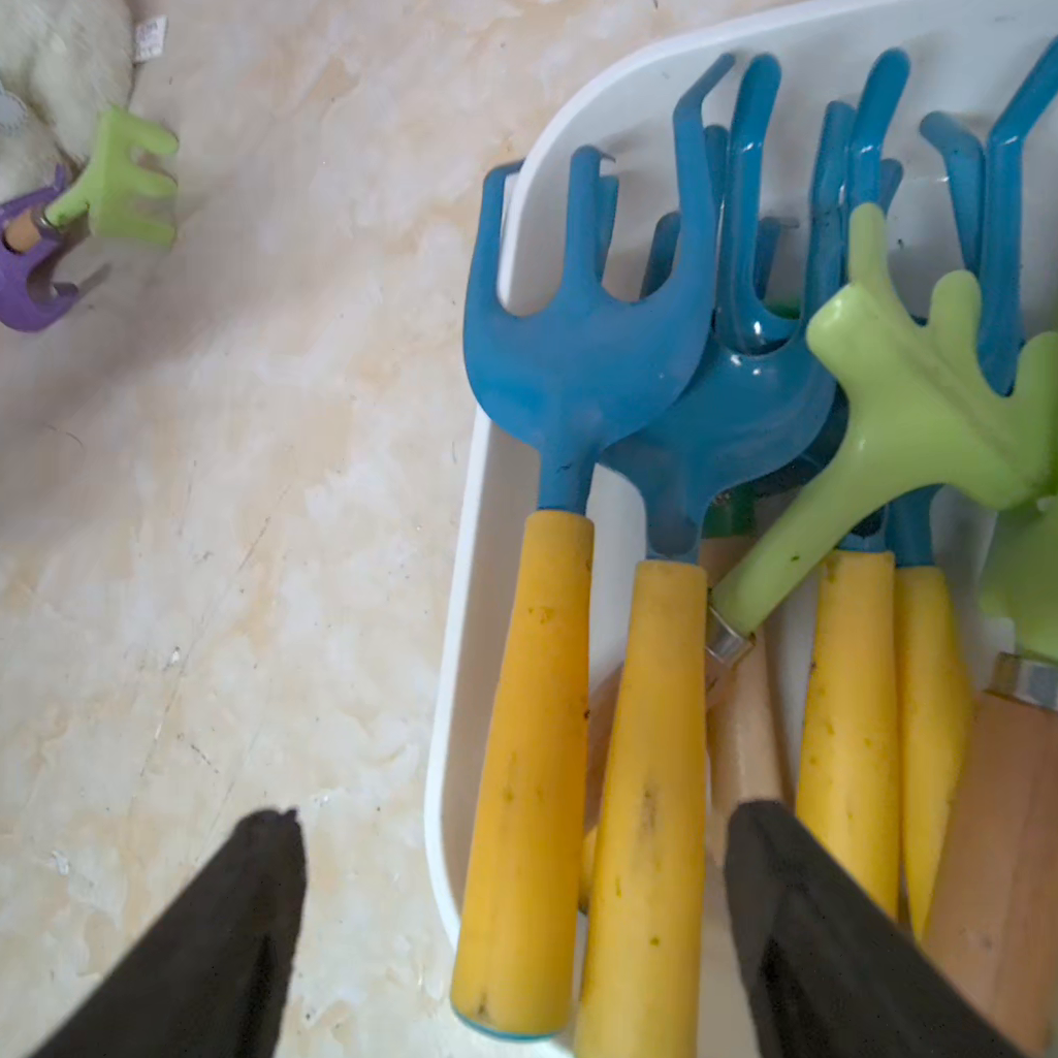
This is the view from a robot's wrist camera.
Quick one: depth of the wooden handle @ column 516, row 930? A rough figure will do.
About 14 centimeters

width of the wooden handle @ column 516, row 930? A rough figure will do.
About 2 centimeters

